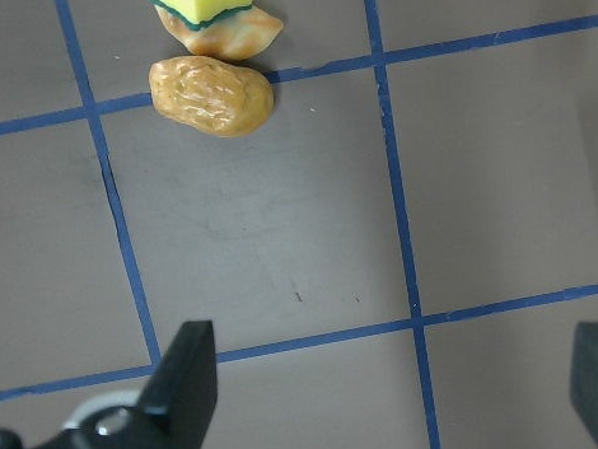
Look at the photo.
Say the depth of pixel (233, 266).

515 mm

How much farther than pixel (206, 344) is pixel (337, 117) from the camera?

353 mm

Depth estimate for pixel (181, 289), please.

520 mm

